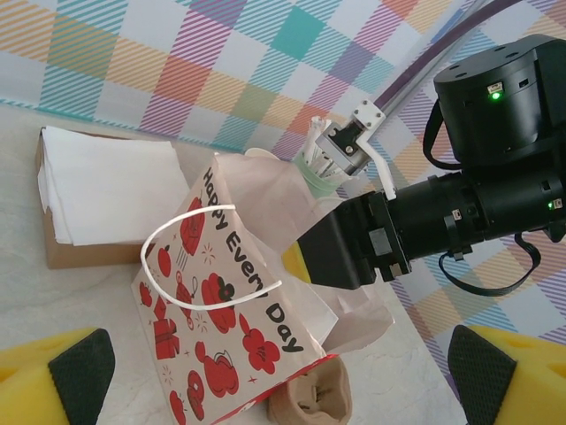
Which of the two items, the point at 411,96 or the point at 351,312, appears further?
the point at 411,96

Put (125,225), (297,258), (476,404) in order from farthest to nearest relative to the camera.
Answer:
1. (125,225)
2. (297,258)
3. (476,404)

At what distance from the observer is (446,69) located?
0.766 feet

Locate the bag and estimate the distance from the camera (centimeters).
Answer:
(212, 301), 34.0 centimeters

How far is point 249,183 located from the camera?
1.246ft

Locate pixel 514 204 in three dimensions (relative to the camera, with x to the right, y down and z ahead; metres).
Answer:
(0.155, -0.006, 0.225)

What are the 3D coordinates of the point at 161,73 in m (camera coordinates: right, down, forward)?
(-0.218, -0.263, 0.646)

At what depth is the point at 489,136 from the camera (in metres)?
0.21

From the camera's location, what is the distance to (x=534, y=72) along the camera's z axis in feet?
0.64

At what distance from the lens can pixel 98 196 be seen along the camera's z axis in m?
0.47

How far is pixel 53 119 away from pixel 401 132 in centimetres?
81.7

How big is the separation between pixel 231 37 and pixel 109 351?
66.2cm

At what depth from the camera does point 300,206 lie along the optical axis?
1.310 feet

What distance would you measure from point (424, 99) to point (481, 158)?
0.79 m

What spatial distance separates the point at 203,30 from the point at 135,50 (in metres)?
0.12

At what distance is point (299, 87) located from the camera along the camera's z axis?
31.69 inches

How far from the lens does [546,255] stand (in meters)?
0.70

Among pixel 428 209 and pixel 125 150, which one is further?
pixel 125 150
